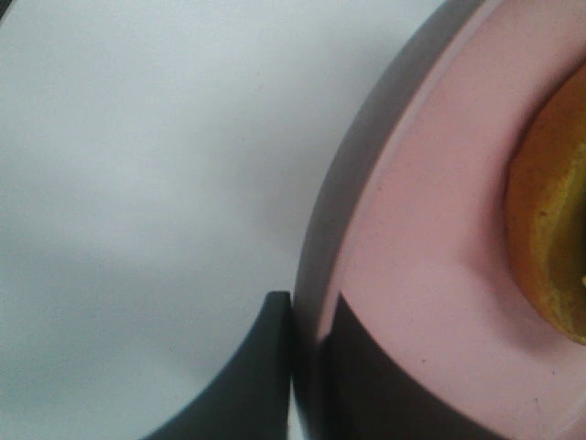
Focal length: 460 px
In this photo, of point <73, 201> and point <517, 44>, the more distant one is point <73, 201>.
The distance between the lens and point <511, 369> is 15.6 cm.
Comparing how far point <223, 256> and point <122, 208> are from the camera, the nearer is point <122, 208>.
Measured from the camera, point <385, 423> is 6.3 cm away.
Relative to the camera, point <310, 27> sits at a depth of 20.2 cm.
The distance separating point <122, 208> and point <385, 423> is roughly 15.5 cm.
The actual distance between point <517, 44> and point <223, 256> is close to 15.1 cm.
